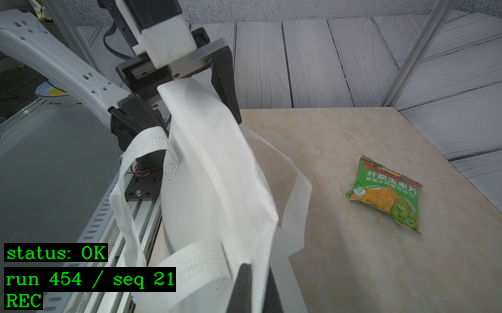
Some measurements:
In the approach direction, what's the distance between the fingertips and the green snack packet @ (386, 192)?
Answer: approximately 8.7 inches
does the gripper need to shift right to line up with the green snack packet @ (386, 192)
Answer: yep
